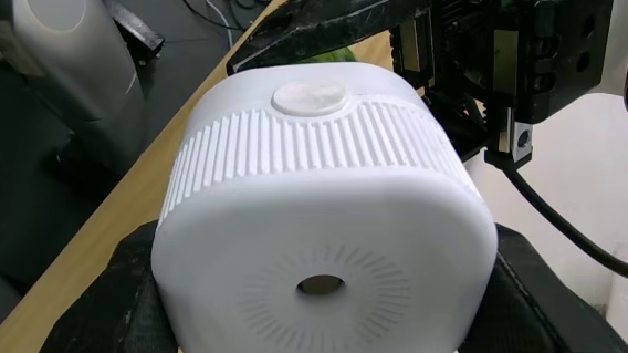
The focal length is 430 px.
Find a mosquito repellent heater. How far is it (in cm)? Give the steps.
Location: (326, 241)
Edge pixels: (158, 226), (493, 226)
Size in the image = 493 − 158 = 335 px
True size ≈ 5.4 cm
Depth = focal length × true size / size in the image = 430 × 5.4 / 335 = 6.9 cm
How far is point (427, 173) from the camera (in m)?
0.065
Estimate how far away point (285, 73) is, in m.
0.088
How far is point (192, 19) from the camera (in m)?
1.133
